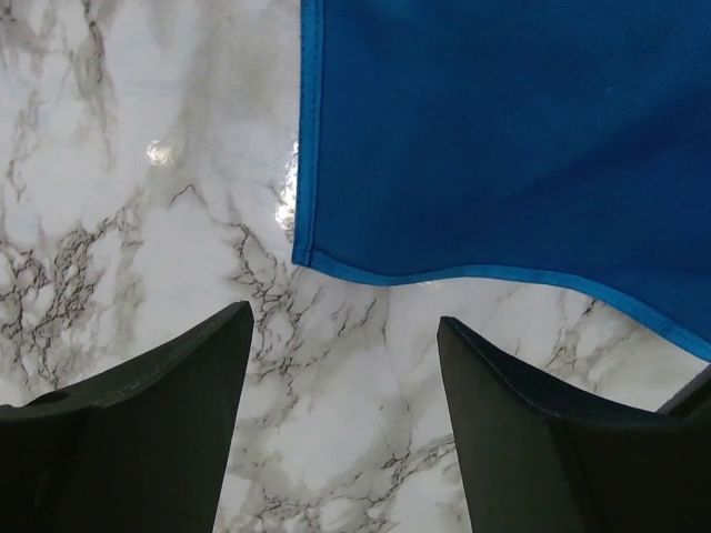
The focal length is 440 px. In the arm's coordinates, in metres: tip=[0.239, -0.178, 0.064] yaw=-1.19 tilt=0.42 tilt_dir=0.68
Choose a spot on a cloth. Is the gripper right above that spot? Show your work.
Cloth: pixel (504, 139)
Going straight down, the gripper lands at: (358, 263)
Offset right in the image: about 0.054 m
Offset up in the image: about 0.055 m
Image right, in the arm's axes = (cos(yaw), sin(yaw)) = (cos(-1.19), sin(-1.19)) = (0.372, -0.928)
Image up, in the arm's axes = (-sin(yaw), cos(yaw)) = (0.928, 0.372)
Move = offset right * image right + offset up * image up = 0.054 * (0.372, -0.928) + 0.055 * (0.928, 0.372) = (0.071, -0.030) m
Goal = tip + move = (0.239, -0.178) + (0.071, -0.030) = (0.310, -0.208) m
Distance to move = sqrt(0.071^2 + (-0.030)^2) = 0.077 m
Lined up (within 0.02 m)? 0.077 >= 0.02, so no
